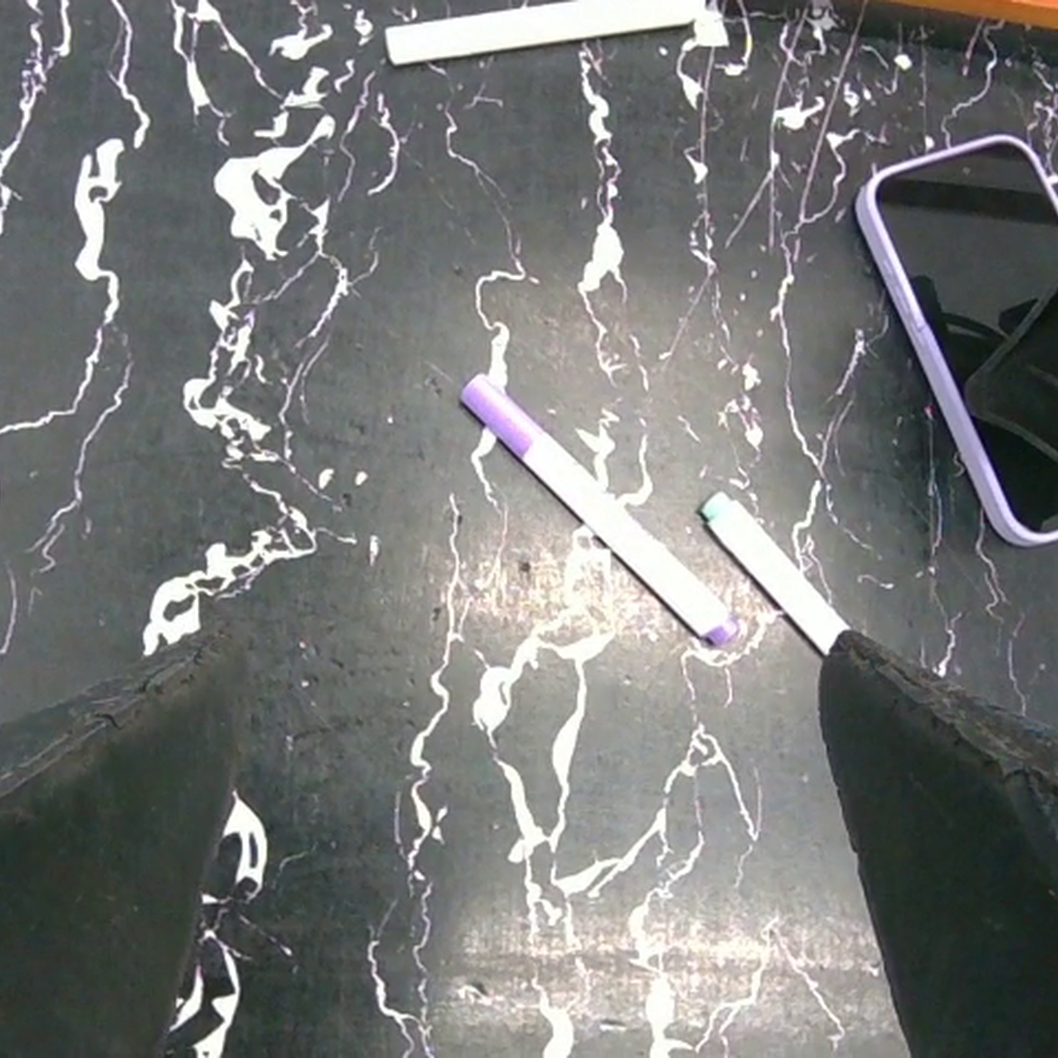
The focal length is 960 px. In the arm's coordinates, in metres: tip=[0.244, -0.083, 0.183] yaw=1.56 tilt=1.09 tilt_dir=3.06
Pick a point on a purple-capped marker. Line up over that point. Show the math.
Purple-capped marker: pixel (514, 428)
Spot straight below the gripper: (466, 699)
Error right in the picture ≈ 0.014 m
Error up in the picture ≈ 0.090 m
Picture right, in the arm's axes = (cos(yaw), sin(yaw)) = (cos(1.56), sin(1.56)) = (0.011, 1.000)
Picture up, in the arm's axes = (-sin(yaw), cos(yaw)) = (-1.000, 0.011)
Move = error right · picture right + error up · picture up = 0.014 · (0.011, 1.000) + 0.090 · (-1.000, 0.011) = (-0.090, 0.015) m
New position = tip + move = (0.244, -0.083) + (-0.090, 0.015) = (0.154, -0.068) m
Distance to move = √((-0.090)² + 0.015²) = 0.091 m
Lined up before the move (within 0.02 m)? 0.091 ≥ 0.02, so no
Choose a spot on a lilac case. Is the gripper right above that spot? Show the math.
Lilac case: pixel (1008, 527)
Spot straight below the gripper: (466, 699)
Error right in the picture ≈ 0.189 m
Error up in the picture ≈ 0.061 m
Picture right, in the arm's axes = (cos(yaw), sin(yaw)) = (cos(1.56), sin(1.56)) = (0.011, 1.000)
Picture up, in the arm's axes = (-sin(yaw), cos(yaw)) = (-1.000, 0.011)
Move = error right · picture right + error up · picture up = 0.189 · (0.011, 1.000) + 0.061 · (-1.000, 0.011) = (-0.059, 0.190) m
New position = tip + move = (0.244, -0.083) + (-0.059, 0.190) = (0.185, 0.107) m
Distance to move = √((-0.059)² + 0.190²) = 0.199 m
Lined up (within 0.02 m)? 0.199 ≥ 0.02, so no
